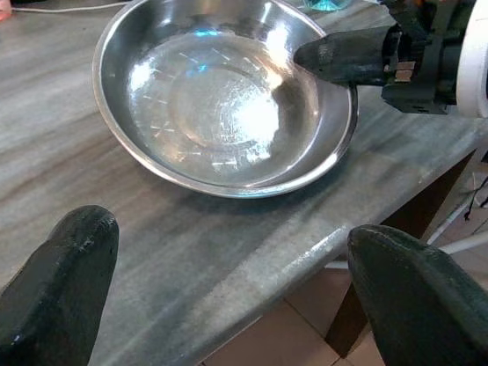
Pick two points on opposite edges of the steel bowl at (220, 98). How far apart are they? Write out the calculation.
Actual size ≈ 15.7 cm
Edges: (97, 98), (356, 98)
Size in pixels = 356 - 97 = 259 px
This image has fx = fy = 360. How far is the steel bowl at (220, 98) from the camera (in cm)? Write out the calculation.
Depth = focal length × actual size / size in pixels = 360 × 15.7 / 259 = 21.8 cm
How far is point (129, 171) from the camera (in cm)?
21.4
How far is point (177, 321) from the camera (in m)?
0.146
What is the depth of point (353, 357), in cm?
84.9
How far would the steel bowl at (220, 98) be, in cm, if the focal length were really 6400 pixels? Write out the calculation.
Depth = focal length × actual size / size in pixels = 6400 × 15.7 / 259 = 388.0 cm
